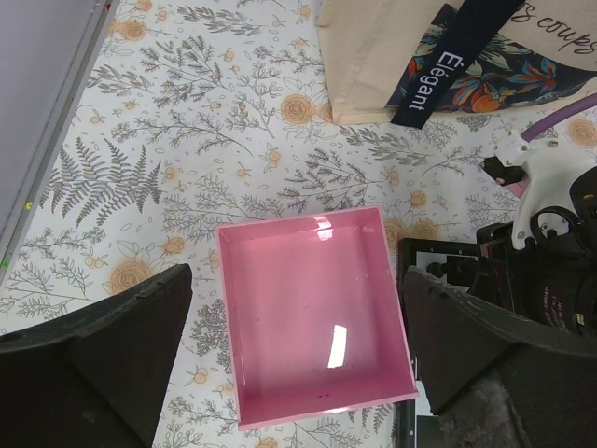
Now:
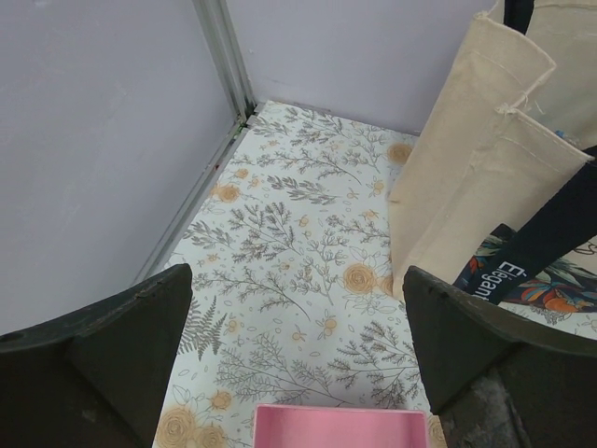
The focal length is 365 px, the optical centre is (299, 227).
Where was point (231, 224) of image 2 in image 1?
[145, 65]
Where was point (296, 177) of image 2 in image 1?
[211, 7]
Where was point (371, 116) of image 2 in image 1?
out of view
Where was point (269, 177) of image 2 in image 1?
[179, 8]
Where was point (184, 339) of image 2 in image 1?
[118, 195]
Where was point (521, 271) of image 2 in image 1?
[459, 60]
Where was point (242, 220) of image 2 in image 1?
[156, 60]
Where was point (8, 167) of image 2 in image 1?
out of view
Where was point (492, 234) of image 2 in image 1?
[433, 23]
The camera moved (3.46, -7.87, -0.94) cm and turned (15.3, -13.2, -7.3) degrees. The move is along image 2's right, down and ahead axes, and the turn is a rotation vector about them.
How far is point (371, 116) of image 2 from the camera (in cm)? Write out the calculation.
Same point in image 1: out of view, so can't triangulate
Estimated depth: about 55.3 cm
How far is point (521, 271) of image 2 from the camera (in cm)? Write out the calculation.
Same point in image 1: (459, 60)
Lens distortion: small
Corrected for the turn = (459, 60) rotated by (-15.3, 13.2, 7.3) degrees = (570, 180)
Parallax in y = 180 - 271 = -91 px
Pixels from centre = 180 - 227 = -47 px
Depth = (focal length * move down - pixels from centre * move ahead) / parallax = (365 * (-7.87) - (-47) * (-0.94)) / (-91) = (-2872.55 - 44.18) / (-91) = -2916.73 / (-91) = 32.1 cm
